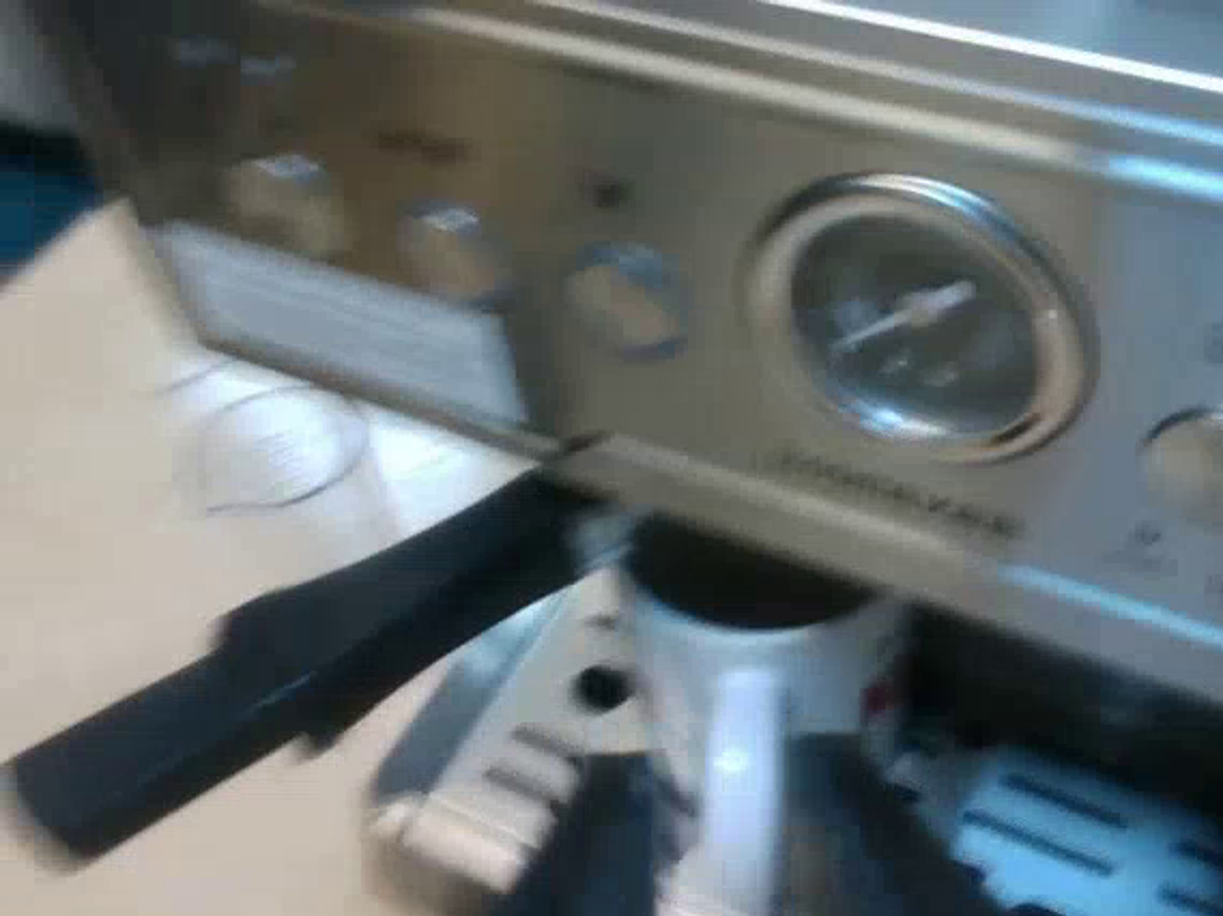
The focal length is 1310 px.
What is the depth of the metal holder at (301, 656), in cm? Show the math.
Physical span ≈ 11.9 cm
Opposite edges: (18, 809), (599, 518)
Span in pixels = √((599 - 18)² + (809 - 518)²) = 650 px
Depth = focal length × physical span / span in pixels = 1310 × 11.9 / 650 = 24.0 cm
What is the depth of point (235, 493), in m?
0.540
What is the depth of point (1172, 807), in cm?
37.3
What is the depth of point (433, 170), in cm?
19.4
